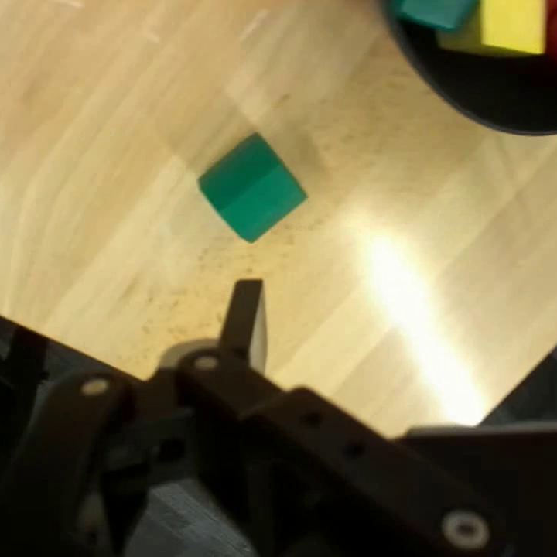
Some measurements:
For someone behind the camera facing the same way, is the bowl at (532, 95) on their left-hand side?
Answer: no
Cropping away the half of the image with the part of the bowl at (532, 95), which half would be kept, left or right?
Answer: left
